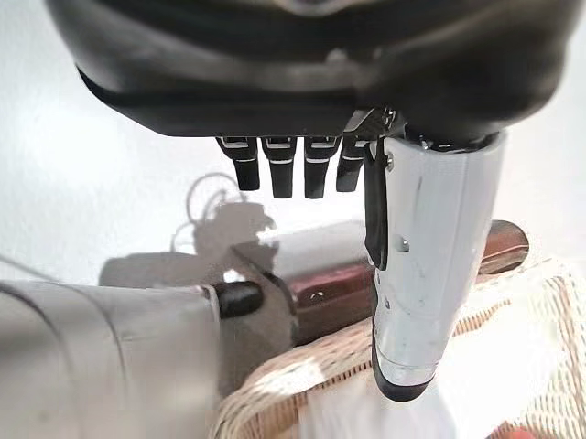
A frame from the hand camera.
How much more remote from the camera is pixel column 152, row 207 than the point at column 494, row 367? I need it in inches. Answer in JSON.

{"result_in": 7.2}

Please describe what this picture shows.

The picture shows a close view of black and white robotic gripper parts above a pale surface, with a light-coloured woven basket and a dark reddish-brown and silver object below.

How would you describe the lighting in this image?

The lighting is bright, with overexposed areas and a visible shadow on the pale surface.

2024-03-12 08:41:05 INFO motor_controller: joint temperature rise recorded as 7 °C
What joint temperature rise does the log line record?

7 °C

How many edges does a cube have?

A cube has twelve edges.

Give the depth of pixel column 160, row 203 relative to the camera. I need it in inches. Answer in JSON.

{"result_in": 14.6}

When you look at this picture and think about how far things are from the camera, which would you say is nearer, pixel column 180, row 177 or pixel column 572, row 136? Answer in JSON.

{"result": "pixel column 180, row 177"}

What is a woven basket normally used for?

A woven basket is normally used for holding, storing or carrying items.

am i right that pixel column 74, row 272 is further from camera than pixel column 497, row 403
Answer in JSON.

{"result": true}

